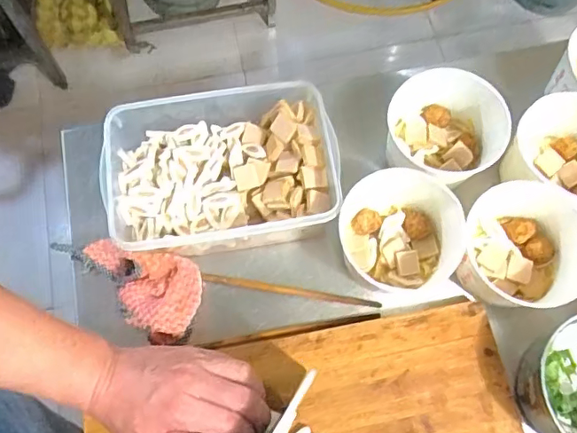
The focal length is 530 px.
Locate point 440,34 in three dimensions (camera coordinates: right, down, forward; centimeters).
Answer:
(47.3, -56.6, 164.1)

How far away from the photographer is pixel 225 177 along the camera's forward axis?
0.56m

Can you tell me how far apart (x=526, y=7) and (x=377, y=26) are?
434 mm

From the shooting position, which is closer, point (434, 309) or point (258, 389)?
point (258, 389)

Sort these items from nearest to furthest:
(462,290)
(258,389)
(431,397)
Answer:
(258,389), (431,397), (462,290)

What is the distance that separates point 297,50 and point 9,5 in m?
0.83

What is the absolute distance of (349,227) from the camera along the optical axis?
1.835ft

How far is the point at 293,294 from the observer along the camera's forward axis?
0.56m

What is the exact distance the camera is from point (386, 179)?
20.42 inches

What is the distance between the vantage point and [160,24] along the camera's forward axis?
1603 mm

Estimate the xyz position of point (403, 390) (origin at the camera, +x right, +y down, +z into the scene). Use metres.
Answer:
(0.110, 0.166, 0.505)

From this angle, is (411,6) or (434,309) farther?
(411,6)

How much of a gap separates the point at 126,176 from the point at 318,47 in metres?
1.32

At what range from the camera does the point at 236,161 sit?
0.57m

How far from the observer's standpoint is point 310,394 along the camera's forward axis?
510 millimetres

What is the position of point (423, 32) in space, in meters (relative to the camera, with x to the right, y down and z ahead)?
(0.419, -0.571, 1.642)

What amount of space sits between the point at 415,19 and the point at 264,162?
1.27 metres

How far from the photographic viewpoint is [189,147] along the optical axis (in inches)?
21.87

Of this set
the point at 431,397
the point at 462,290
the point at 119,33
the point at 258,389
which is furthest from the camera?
the point at 119,33

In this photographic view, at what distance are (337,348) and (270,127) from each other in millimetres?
235

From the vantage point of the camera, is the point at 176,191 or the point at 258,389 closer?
the point at 258,389

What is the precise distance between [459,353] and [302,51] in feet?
4.56

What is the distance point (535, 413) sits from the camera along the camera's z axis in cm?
50.6
